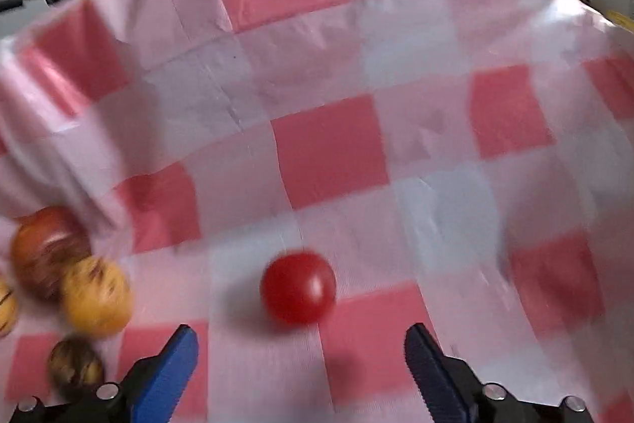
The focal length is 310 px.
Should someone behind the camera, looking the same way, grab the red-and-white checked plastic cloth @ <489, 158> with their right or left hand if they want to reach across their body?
left
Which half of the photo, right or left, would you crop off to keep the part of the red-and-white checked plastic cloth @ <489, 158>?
left
